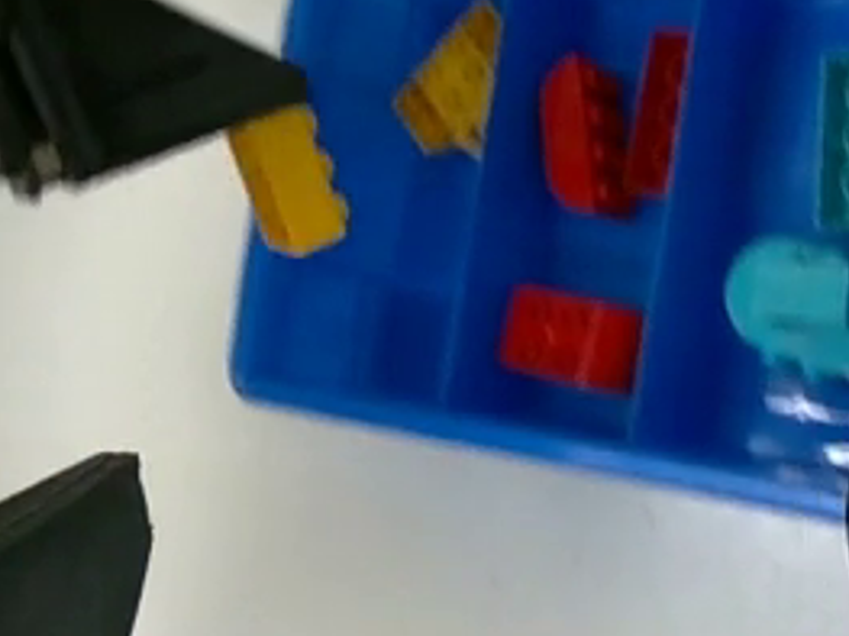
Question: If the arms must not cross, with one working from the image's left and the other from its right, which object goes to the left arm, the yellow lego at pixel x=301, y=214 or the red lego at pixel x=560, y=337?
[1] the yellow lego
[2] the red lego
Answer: 1

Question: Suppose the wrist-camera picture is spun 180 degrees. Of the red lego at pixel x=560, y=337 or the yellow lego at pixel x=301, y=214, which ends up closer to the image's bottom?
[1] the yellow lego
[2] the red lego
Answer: 1

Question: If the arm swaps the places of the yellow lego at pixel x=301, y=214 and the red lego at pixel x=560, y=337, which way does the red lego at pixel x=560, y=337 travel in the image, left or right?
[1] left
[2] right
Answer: 1

